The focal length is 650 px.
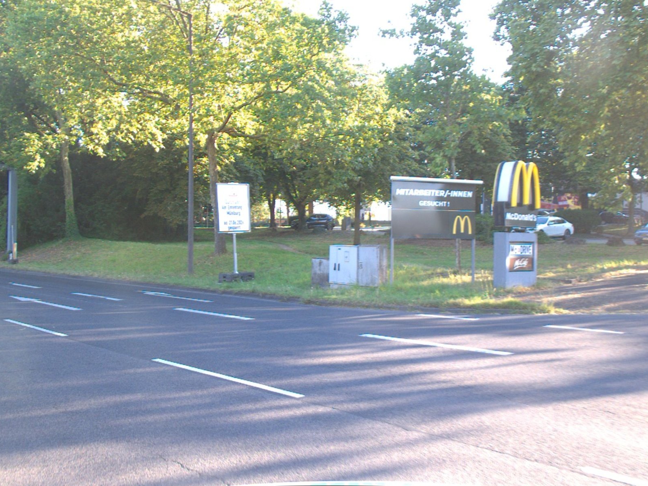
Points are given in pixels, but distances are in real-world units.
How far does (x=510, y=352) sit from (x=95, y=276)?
22.2m

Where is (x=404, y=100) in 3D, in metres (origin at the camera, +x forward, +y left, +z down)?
(20.68, -2.56, -4.31)

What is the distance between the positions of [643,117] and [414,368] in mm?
22248

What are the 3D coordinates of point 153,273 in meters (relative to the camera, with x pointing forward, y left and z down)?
(26.44, 6.88, 1.19)

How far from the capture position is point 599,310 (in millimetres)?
14491

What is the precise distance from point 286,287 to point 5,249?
32285 mm

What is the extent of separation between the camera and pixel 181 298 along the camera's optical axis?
18.6 m

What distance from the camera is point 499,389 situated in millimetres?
6827

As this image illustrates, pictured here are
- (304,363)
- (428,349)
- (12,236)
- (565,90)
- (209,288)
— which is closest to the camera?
(304,363)

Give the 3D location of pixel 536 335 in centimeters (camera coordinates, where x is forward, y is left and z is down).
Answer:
(1087, -354, 146)

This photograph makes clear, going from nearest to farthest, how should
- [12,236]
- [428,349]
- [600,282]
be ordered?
[428,349]
[600,282]
[12,236]

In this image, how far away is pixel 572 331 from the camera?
1137 cm

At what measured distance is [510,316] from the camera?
1390 cm

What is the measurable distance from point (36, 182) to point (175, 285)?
98.6 feet

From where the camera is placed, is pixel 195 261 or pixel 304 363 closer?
pixel 304 363

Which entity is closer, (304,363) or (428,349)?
(304,363)

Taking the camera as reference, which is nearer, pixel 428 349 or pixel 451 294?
pixel 428 349

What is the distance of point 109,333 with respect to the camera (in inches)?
452

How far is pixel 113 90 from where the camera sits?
107ft

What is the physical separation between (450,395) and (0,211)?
43.7 m

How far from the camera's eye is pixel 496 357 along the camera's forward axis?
894 centimetres

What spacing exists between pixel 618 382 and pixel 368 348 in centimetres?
357

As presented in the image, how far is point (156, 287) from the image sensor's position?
23324mm
